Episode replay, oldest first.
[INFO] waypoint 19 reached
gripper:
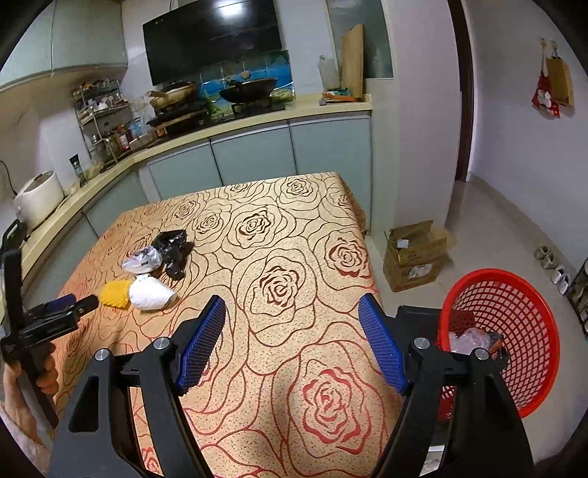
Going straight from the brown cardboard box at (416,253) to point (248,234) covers 78.8cm.
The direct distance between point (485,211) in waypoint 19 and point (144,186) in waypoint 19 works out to 235.2cm.
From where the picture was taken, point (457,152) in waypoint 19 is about 72.5cm away.
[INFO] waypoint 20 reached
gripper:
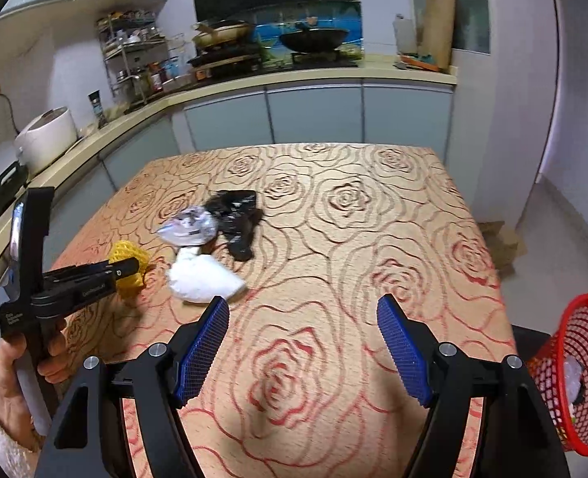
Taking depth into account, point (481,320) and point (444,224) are 12.7cm apart.
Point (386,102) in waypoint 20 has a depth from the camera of 80.6cm.
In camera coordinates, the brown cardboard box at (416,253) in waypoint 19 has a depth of 86.5cm.
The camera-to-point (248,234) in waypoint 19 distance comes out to 35.5cm.
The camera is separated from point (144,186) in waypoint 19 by 98.3cm.
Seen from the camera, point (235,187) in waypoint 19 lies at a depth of 51.0cm.
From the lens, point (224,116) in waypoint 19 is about 108.1cm away.
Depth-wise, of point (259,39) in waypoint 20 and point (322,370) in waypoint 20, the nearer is point (322,370) in waypoint 20.
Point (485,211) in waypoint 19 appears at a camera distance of 131.6cm.
